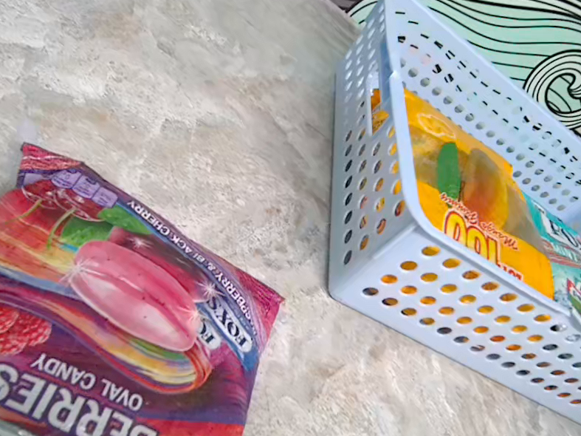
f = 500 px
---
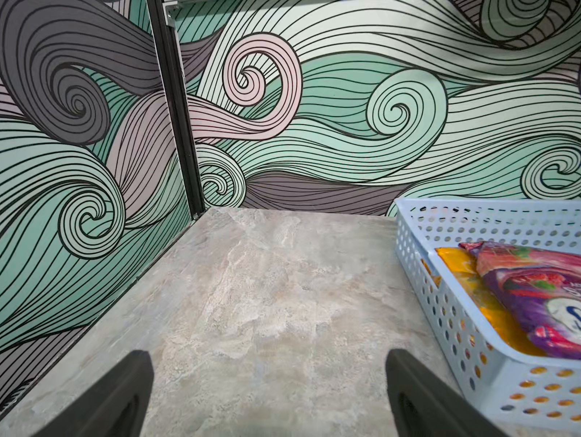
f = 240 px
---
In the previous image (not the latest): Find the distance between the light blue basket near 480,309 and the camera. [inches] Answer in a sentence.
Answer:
Along the camera's viewing axis, the light blue basket near 480,309 is 11 in out.
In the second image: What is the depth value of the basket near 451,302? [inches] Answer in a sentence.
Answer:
The basket near 451,302 has a depth from the camera of 10 in.
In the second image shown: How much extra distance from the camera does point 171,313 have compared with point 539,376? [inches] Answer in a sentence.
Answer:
How much farther point 171,313 is than point 539,376 from the camera: 5 in.
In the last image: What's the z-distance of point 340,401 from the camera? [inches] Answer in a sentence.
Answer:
The camera is separated from point 340,401 by 9 in.
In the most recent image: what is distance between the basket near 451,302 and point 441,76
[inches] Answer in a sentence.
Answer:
The Euclidean distance from the basket near 451,302 to point 441,76 measures 15 in.
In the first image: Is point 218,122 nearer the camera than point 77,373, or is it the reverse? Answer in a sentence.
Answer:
Point 218,122 and point 77,373 differ in depth, and the closer of them is point 77,373.
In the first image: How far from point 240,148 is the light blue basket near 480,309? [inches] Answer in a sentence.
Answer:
distance from the light blue basket near 480,309 to point 240,148 is roughly 7 in
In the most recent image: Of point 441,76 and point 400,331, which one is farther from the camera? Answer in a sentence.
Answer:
Looking at point 400,331 and point 441,76, the one further back is point 441,76.
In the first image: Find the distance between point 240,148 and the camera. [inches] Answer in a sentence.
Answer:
The distance from the camera to point 240,148 is 12 in.
